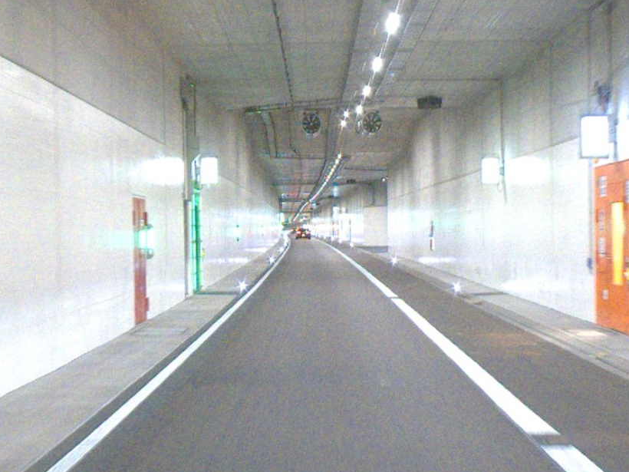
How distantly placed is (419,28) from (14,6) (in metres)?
10.8

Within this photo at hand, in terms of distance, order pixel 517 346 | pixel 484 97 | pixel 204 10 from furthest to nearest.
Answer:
pixel 484 97 > pixel 204 10 > pixel 517 346

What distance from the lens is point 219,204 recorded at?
38.0 meters

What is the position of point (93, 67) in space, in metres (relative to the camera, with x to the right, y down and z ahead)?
(-2.87, -2.07, 16.17)

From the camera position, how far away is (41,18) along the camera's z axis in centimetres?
1334

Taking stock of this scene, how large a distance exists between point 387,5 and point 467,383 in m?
8.98

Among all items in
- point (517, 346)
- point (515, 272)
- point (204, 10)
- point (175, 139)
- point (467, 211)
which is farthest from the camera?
point (467, 211)

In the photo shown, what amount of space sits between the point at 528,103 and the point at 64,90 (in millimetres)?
14404

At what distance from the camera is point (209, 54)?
25.3 m

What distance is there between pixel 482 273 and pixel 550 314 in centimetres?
1202

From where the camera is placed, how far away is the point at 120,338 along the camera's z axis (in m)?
17.5

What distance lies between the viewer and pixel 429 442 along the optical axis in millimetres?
9273

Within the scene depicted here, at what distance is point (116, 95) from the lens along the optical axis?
1824 centimetres

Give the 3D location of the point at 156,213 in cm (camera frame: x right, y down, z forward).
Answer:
(-281, -37, 2215)

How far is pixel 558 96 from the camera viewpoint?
76.6ft

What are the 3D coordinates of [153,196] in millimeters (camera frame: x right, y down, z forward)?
(-2859, -665, 22143)

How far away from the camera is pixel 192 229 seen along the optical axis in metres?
28.9

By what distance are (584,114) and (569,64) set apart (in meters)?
1.64

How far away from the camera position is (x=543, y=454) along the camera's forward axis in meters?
8.64

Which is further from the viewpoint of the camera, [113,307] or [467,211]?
[467,211]

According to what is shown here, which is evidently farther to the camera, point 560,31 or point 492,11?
point 560,31

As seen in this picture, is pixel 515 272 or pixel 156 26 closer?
pixel 156 26

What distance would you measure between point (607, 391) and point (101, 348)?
687cm
